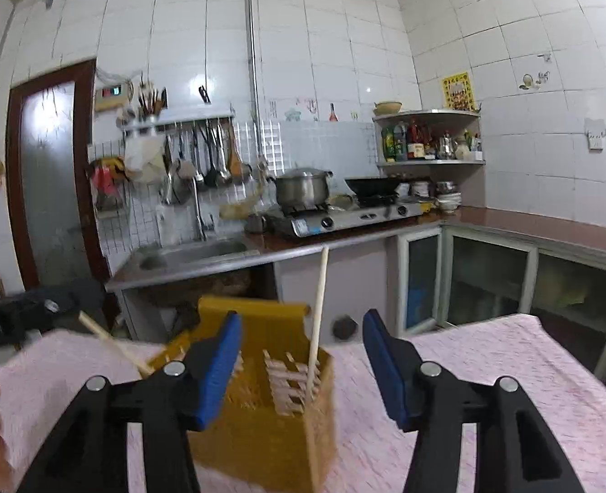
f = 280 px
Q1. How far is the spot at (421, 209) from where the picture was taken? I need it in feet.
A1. The spot at (421, 209) appears at a camera distance of 4.5 ft.

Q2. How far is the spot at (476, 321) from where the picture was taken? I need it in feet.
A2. The spot at (476, 321) appears at a camera distance of 4.1 ft.

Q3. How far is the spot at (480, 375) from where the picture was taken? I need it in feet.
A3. The spot at (480, 375) appears at a camera distance of 0.9 ft.

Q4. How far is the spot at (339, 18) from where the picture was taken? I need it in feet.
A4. The spot at (339, 18) appears at a camera distance of 4.9 ft.

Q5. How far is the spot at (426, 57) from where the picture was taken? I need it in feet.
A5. The spot at (426, 57) appears at a camera distance of 5.5 ft.

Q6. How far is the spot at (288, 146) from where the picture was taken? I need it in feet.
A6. The spot at (288, 146) appears at a camera distance of 5.1 ft.

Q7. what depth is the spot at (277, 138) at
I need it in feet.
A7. Along the camera's viewing axis, the spot at (277, 138) is 4.9 ft out.

